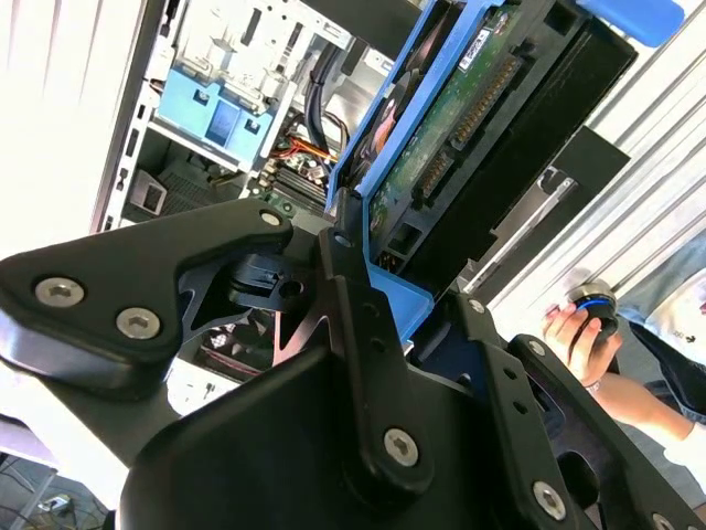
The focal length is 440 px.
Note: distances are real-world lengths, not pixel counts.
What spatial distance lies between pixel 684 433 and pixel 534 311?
481 mm

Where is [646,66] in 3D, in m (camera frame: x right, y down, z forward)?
(0.309, -0.205, 0.452)

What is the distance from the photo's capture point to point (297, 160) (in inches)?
20.01

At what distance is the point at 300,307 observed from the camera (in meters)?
0.119

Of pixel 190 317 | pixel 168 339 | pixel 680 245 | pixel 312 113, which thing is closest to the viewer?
pixel 168 339

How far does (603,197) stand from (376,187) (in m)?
0.493

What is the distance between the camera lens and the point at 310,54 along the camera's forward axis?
32.4 cm

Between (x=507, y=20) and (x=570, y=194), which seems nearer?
(x=507, y=20)

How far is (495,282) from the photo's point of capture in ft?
1.318

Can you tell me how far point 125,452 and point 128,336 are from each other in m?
0.016

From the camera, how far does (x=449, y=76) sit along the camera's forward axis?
0.124 m

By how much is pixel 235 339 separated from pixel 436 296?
440 millimetres

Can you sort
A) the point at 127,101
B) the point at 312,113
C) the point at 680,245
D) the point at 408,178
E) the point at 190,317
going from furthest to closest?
the point at 680,245, the point at 312,113, the point at 127,101, the point at 408,178, the point at 190,317

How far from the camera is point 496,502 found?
71 millimetres

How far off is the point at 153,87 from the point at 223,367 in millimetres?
323

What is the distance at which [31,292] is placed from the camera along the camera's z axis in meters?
0.065

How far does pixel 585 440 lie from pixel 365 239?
0.249ft

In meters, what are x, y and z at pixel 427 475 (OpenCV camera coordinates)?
(0.011, 0.032, 0.064)

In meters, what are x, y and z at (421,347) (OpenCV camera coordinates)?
(0.021, 0.026, 0.134)

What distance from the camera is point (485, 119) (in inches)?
4.47

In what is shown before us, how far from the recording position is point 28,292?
0.064 metres

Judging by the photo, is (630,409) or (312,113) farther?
(630,409)

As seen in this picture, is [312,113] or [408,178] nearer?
[408,178]
